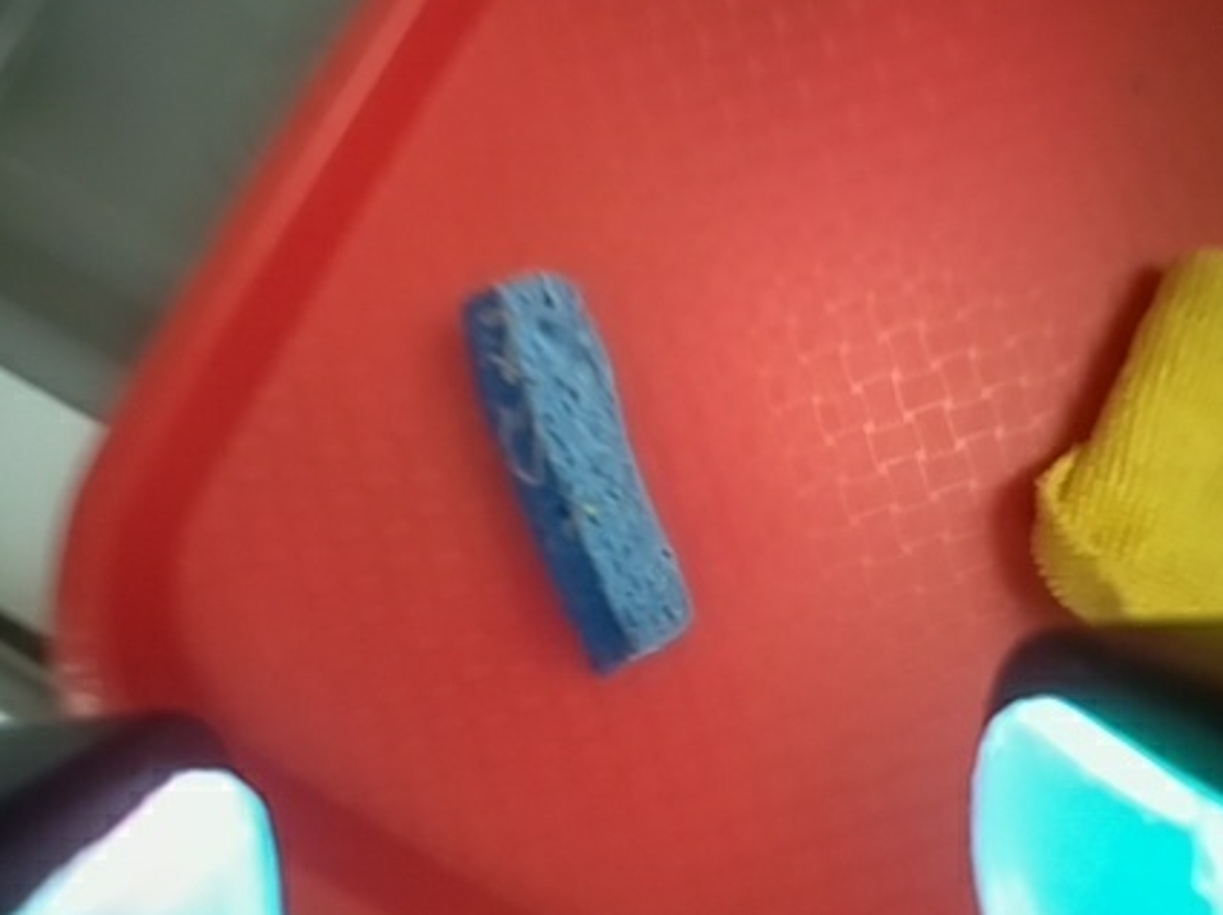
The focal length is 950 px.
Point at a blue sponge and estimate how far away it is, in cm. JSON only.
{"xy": [539, 355], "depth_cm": 15.9}
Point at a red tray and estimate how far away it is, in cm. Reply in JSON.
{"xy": [864, 67], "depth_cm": 19.1}
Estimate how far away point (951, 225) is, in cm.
18.9
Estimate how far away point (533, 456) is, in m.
0.16
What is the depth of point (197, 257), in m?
0.19
